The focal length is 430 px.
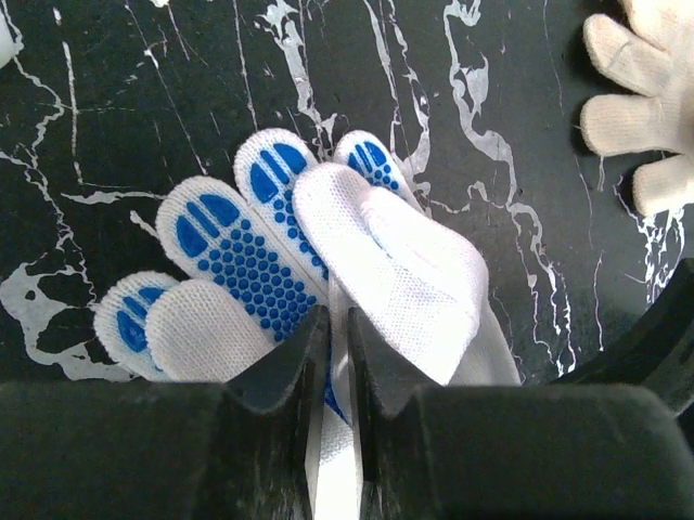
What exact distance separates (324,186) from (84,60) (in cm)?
7.5

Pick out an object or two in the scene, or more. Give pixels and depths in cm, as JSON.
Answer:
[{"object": "blue-dotted glove", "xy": [249, 260], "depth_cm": 13.5}, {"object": "cream glove", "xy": [640, 109], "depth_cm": 22.5}]

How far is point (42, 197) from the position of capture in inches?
4.39

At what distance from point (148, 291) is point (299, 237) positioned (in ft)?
0.161

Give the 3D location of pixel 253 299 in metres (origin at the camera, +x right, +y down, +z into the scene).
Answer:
(-0.027, 0.011, 0.136)

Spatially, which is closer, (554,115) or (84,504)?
(84,504)

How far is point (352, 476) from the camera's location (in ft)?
0.501

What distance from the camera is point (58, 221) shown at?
114 millimetres

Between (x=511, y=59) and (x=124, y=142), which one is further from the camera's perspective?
(x=511, y=59)

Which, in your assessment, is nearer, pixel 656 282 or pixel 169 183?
pixel 169 183

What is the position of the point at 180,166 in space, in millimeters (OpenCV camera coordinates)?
(-47, -29, 127)

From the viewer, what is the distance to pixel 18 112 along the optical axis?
4.21 inches

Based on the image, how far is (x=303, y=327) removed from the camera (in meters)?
0.121

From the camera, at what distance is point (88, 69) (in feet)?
0.369

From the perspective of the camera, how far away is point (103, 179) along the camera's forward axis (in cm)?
11.8

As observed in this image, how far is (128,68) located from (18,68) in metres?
0.025

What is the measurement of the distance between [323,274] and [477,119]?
0.098 meters

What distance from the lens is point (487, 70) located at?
17.9 cm
